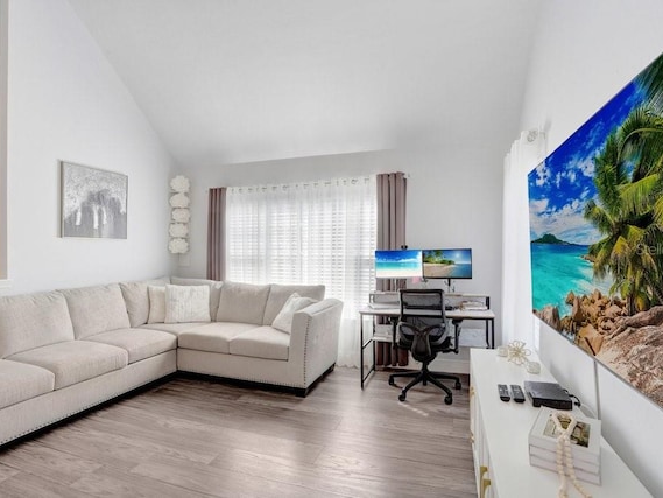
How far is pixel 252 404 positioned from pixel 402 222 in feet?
7.28

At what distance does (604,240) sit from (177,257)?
4.68m

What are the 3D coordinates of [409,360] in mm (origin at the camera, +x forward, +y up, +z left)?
(3821, -1159, -808)

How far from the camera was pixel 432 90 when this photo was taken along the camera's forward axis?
3.36 m

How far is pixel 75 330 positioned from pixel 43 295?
1.26 feet

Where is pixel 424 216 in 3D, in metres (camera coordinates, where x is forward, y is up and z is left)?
(3.85, 0.34, -0.97)

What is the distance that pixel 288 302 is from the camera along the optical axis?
3.64m

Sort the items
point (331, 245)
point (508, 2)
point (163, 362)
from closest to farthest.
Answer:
point (508, 2) < point (163, 362) < point (331, 245)

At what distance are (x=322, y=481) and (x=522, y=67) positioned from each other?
11.0 feet

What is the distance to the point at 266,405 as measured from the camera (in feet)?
9.70

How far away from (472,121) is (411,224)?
1.14 m

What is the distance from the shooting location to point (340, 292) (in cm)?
404

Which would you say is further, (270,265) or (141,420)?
(270,265)

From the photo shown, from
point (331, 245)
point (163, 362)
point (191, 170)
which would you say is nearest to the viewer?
point (163, 362)

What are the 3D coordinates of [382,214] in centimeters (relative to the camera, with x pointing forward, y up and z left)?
(384, 36, -53)

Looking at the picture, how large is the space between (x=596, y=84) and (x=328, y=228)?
2798 millimetres

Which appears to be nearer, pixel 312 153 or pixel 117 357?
pixel 117 357

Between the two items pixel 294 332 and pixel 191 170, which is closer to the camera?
pixel 294 332

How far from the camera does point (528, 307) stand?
8.10 feet

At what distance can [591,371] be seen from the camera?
154 cm

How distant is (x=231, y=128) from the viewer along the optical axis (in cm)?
416

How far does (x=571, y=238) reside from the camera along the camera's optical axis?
4.66 ft

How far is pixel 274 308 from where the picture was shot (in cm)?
385
